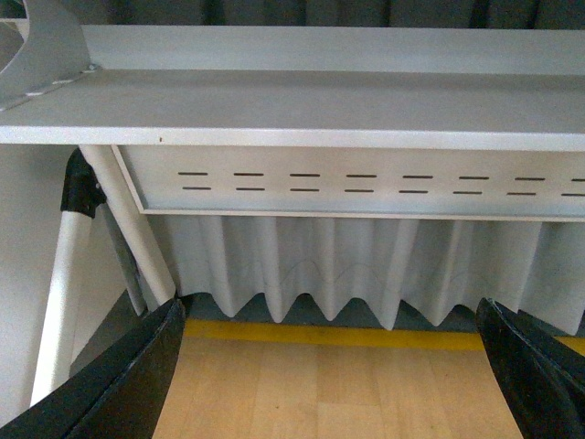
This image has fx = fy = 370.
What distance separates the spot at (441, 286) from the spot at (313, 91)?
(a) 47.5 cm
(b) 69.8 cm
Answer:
a
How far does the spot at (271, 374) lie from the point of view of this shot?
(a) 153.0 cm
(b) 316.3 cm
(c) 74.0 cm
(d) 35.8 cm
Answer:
c
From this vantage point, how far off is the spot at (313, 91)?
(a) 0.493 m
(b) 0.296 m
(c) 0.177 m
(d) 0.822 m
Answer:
a
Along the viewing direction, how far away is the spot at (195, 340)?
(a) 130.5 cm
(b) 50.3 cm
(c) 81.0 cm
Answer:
c
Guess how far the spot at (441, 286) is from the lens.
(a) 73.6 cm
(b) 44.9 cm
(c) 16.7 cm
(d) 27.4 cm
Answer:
a
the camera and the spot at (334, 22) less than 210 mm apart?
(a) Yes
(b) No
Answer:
b
